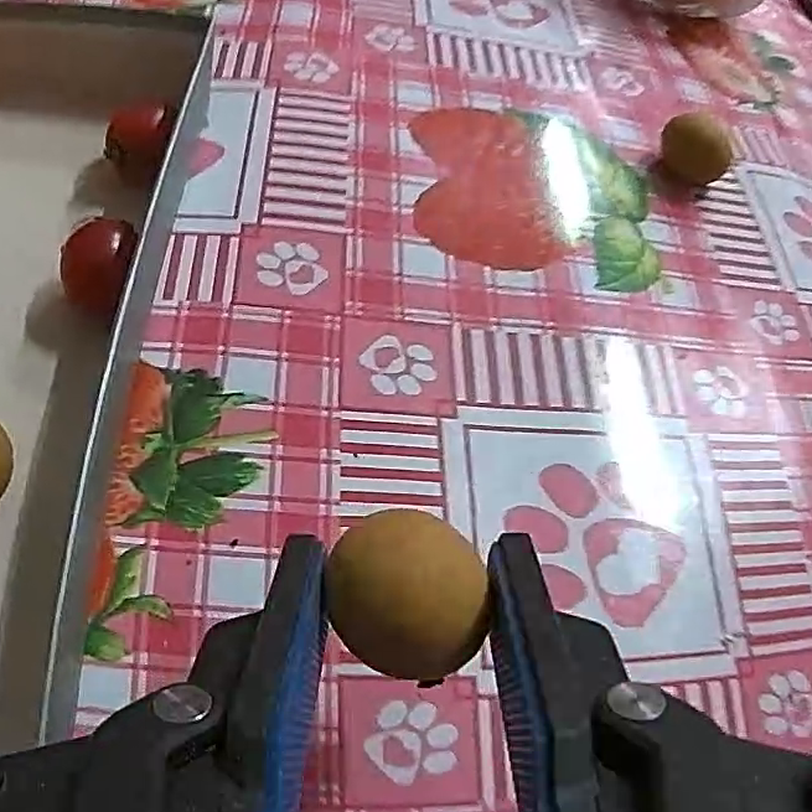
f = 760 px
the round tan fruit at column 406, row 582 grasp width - 2.2 centimeters
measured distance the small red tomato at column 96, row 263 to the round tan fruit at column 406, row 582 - 11.3 centimeters
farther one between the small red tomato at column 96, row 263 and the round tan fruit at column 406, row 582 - the small red tomato
